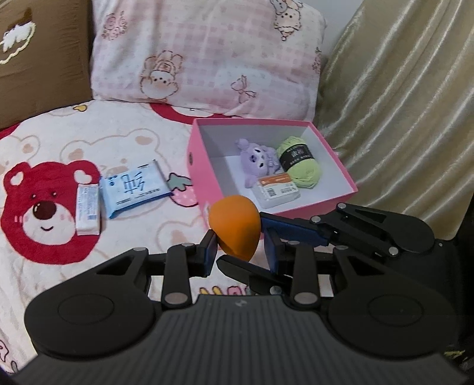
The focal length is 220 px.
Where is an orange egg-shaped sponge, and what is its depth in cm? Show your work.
Position in the image: (234, 217)
Opposite edges: (223, 198), (252, 256)
Apparent span = √((252 − 223)² + (256 − 198)²) = 65 px
Actual span ≈ 4.7 cm
Distance from the camera = focal length × actual span ÷ apparent span = 220 × 4.7 ÷ 65 = 15.9 cm
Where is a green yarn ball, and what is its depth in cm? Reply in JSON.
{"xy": [307, 171], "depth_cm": 45.6}
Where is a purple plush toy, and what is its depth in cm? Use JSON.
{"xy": [259, 160], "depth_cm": 46.0}
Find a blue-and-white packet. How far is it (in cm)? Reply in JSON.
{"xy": [126, 190], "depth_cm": 34.6}
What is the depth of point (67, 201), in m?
0.302
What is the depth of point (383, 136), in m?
0.637
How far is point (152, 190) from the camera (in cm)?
36.9
